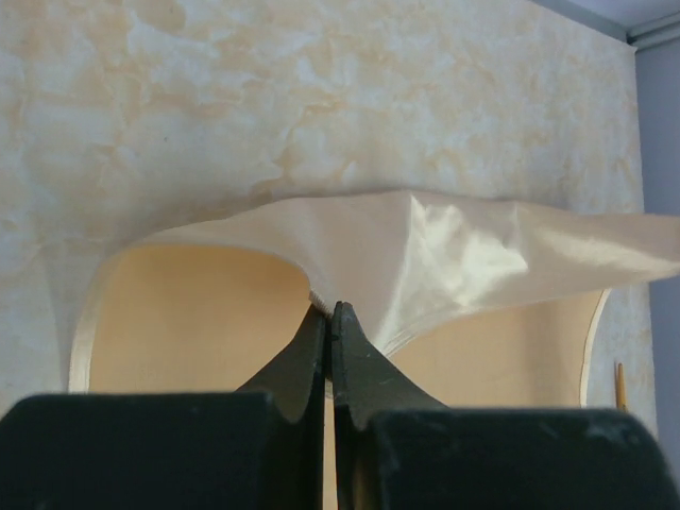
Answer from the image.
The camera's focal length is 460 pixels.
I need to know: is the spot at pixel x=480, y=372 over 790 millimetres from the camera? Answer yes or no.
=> No.
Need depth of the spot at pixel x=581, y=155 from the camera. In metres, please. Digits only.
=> 0.508
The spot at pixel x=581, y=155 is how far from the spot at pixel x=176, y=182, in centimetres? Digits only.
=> 45.4
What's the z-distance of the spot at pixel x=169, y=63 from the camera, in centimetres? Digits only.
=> 22.2
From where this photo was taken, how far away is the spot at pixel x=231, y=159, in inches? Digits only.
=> 9.5
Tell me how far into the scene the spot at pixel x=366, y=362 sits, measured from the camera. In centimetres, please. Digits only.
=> 9.4
